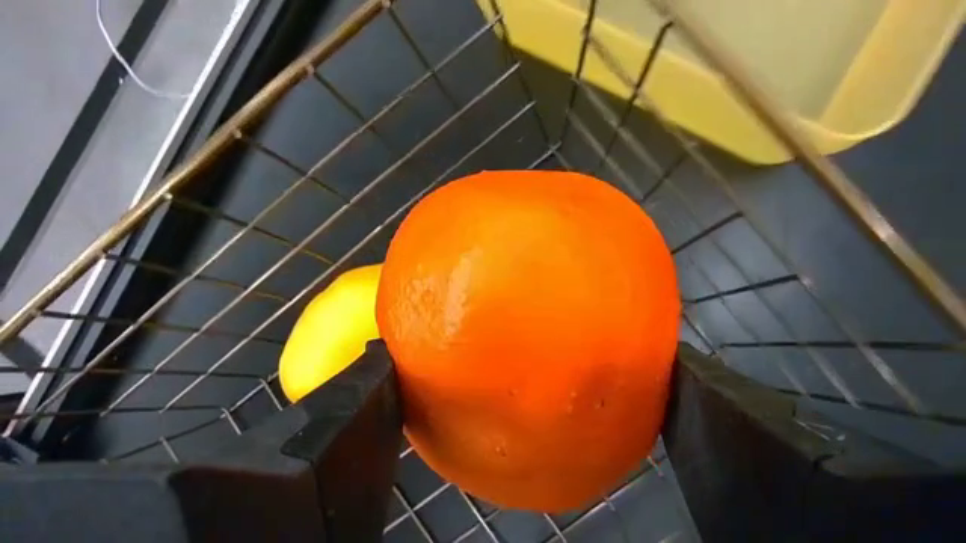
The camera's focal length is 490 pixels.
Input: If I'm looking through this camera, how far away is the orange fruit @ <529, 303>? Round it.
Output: The depth is 8 centimeters.
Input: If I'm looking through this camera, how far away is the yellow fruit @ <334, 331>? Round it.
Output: The depth is 20 centimeters.
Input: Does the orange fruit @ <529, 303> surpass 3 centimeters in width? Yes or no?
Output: yes
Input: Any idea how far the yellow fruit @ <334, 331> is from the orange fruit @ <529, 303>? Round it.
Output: About 14 centimeters.
